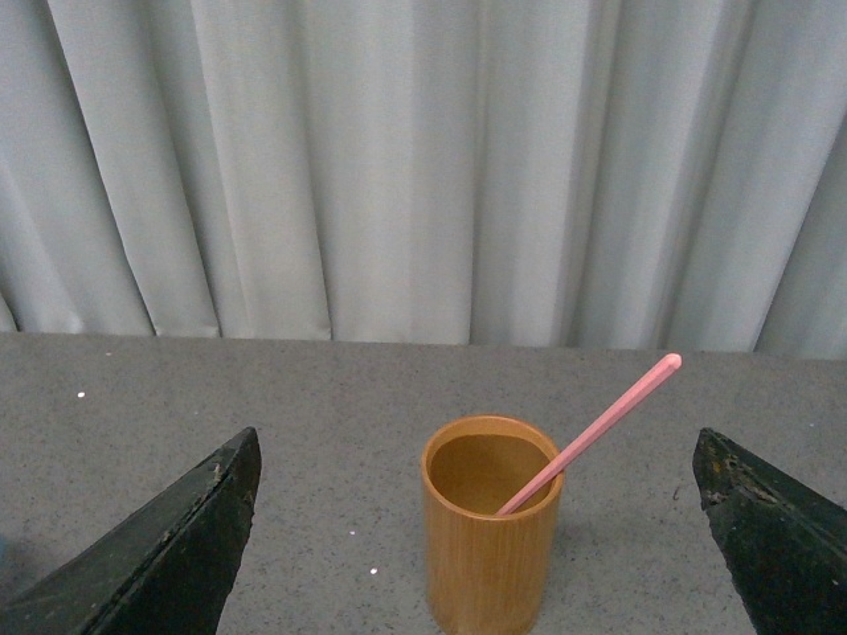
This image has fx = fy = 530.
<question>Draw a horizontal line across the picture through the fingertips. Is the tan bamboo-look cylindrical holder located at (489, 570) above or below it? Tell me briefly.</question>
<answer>The tan bamboo-look cylindrical holder located at (489, 570) appears below the fingertips in the picture.</answer>
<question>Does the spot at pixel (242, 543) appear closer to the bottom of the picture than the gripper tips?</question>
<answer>Yes.</answer>
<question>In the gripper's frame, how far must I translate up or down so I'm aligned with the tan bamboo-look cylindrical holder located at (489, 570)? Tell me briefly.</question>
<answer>Move the gripper 198 mm down.</answer>
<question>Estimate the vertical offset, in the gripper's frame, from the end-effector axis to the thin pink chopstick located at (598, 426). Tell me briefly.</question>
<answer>It's 108 mm down.</answer>
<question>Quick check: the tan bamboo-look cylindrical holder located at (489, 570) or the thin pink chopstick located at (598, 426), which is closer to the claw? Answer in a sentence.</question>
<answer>Checking the tan bamboo-look cylindrical holder located at (489, 570) against the thin pink chopstick located at (598, 426), the one nearer my gripper is the thin pink chopstick.</answer>
